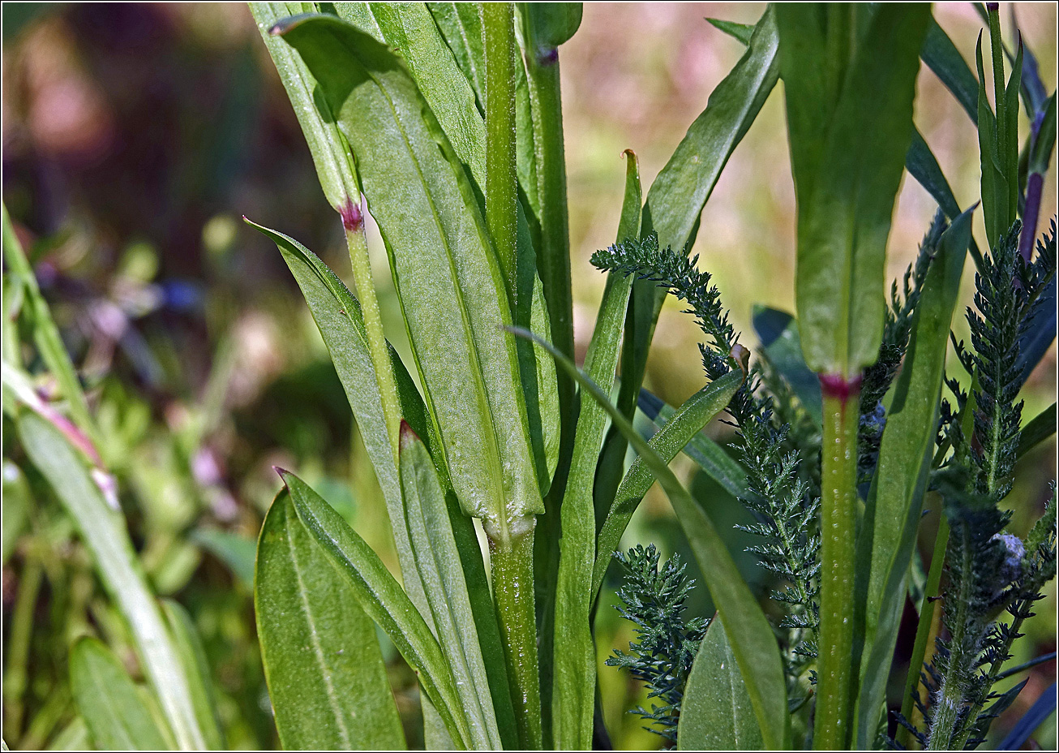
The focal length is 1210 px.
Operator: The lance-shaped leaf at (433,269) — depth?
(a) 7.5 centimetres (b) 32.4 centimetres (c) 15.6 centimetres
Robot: c
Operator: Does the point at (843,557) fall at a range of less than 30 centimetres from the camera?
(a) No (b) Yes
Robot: b
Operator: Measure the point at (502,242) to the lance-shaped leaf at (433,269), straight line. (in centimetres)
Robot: 1.1 centimetres
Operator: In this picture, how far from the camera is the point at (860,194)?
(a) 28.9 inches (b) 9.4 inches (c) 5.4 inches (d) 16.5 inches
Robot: c
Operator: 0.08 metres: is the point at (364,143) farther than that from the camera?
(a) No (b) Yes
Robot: b
